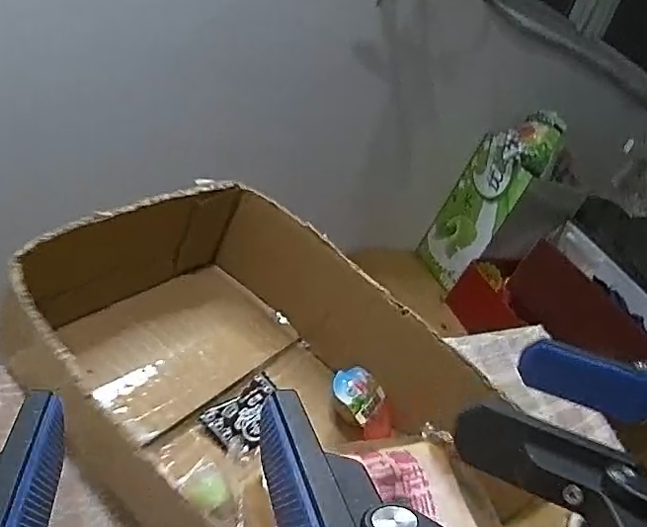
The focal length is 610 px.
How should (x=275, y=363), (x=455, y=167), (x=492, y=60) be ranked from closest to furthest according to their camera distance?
(x=275, y=363)
(x=492, y=60)
(x=455, y=167)

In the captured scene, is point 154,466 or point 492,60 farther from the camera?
point 492,60

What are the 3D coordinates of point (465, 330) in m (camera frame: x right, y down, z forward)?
(0.223, 0.102, 0.920)

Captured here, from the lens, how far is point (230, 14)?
1.932 feet

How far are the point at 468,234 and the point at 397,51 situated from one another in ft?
1.096

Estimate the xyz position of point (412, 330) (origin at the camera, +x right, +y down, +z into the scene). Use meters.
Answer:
(0.048, 0.035, 0.322)

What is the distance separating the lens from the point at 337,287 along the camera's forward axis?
1.111ft

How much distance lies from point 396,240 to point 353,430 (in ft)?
2.256

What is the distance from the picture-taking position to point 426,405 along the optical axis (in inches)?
12.84

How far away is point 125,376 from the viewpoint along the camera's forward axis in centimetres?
27.6

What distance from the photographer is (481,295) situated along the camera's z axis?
90.2 cm

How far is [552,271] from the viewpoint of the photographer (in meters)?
0.822

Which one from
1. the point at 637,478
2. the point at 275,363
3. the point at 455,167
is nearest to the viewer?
the point at 637,478

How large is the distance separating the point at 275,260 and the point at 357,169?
50.0 cm

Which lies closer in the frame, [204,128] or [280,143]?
[204,128]

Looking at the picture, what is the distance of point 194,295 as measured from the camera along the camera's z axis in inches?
13.54

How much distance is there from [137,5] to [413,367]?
1.424 feet

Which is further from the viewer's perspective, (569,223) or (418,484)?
(569,223)

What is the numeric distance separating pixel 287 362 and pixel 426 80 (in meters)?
0.556

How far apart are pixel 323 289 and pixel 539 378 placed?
166mm

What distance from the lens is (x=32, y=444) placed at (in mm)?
92

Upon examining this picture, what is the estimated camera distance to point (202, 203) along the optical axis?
0.328 m

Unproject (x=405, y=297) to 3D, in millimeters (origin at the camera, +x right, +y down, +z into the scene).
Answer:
(127, 51, 924)
